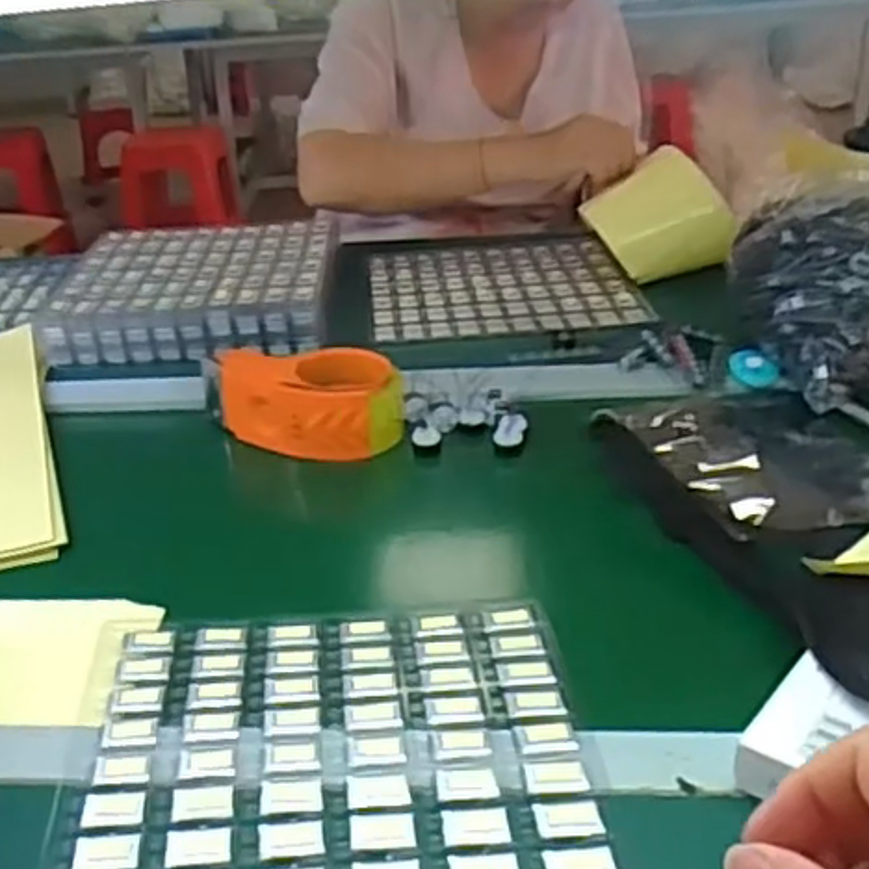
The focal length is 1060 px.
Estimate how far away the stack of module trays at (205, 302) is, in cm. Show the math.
Edges: (36, 318), (324, 298)
Physical span ~ 29.3 cm
Span in pixels = sqrt((324 - 36)**2 + (318 - 298)**2) = 289 px
Depth = focal length * physical span / span in pixels = 1060 * 29.3 / 289 = 107.5 cm
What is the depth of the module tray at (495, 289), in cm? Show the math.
Edges: (371, 322), (651, 305)
Physical span ~ 28.9 cm
Span in pixels = sqrt((651 - 371)**2 + (322 - 305)**2) = 281 px
Depth = focal length * physical span / span in pixels = 1060 * 28.9 / 281 = 109.0 cm
